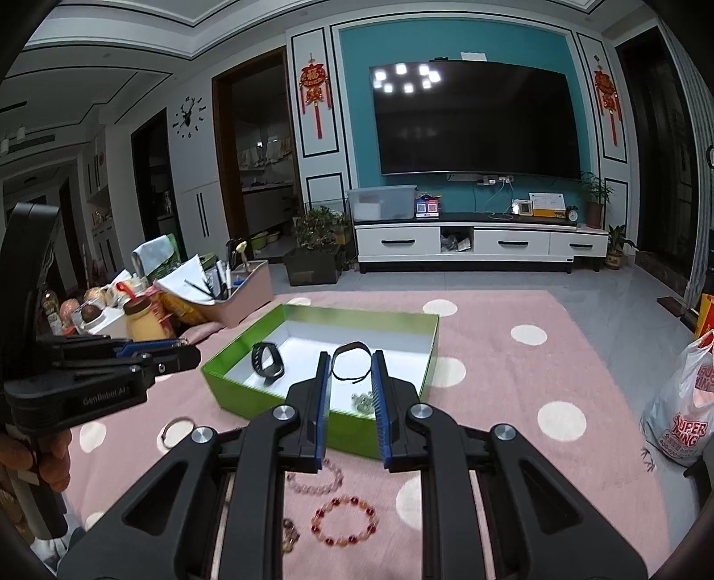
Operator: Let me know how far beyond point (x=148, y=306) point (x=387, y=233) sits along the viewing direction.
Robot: around 1.48 m
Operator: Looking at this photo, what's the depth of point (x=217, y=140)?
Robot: around 2.26 m
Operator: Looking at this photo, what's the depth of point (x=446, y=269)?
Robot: around 1.95 m
